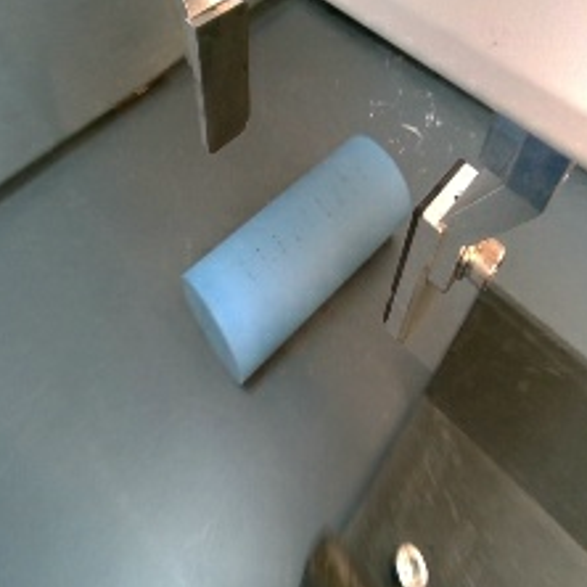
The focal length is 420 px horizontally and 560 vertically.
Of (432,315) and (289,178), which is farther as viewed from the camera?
(289,178)

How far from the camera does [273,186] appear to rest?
8.74 inches

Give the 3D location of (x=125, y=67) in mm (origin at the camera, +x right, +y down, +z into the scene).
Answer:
(-99, -100, 239)

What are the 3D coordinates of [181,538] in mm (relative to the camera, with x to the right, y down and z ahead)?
(-40, 66, 146)

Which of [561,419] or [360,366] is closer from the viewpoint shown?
[561,419]

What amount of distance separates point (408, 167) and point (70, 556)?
208 millimetres

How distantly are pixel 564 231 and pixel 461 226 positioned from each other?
0.148m

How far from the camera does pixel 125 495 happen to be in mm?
152

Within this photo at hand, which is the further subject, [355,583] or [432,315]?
[432,315]

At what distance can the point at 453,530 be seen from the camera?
5.67 inches

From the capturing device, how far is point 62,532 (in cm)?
14.5

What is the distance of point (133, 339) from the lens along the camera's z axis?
180mm

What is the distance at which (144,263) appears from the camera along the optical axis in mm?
198

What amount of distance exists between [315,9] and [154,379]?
0.765ft

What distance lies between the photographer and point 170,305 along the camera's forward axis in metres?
0.188

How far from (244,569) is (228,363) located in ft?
0.189

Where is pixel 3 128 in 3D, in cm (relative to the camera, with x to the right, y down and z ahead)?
(-15.0, -6.4, 20.7)

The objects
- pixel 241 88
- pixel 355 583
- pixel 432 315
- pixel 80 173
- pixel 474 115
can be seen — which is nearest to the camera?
pixel 355 583

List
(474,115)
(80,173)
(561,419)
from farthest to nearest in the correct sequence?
(474,115), (80,173), (561,419)

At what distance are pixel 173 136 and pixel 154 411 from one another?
12.7 centimetres

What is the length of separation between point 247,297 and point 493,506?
10.5 cm

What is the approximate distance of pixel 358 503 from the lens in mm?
149

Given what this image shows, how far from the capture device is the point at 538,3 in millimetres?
58
